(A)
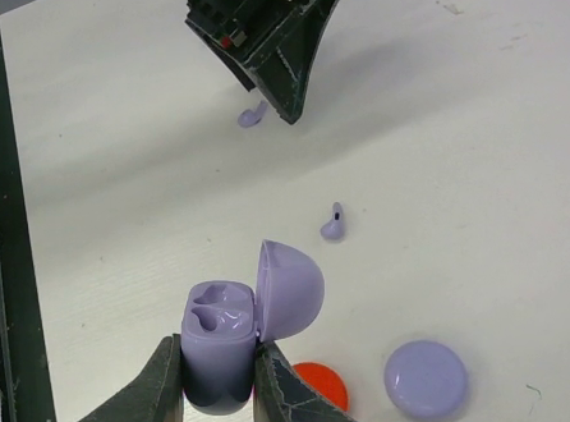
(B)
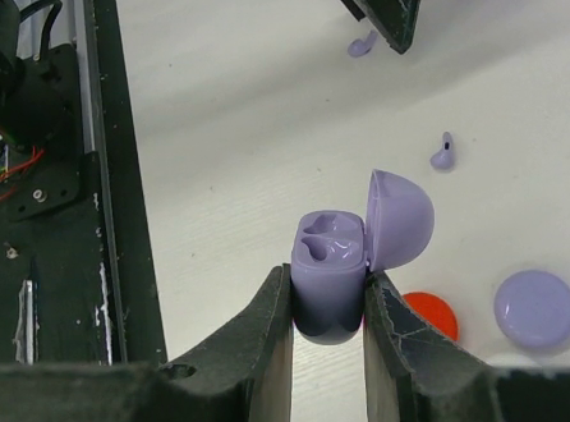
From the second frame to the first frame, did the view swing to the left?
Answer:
no
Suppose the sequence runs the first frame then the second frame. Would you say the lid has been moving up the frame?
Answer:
yes
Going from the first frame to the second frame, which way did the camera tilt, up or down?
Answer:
down
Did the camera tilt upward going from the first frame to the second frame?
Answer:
no
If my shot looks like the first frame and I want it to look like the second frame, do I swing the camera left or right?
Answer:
left
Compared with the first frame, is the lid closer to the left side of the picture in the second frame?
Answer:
no
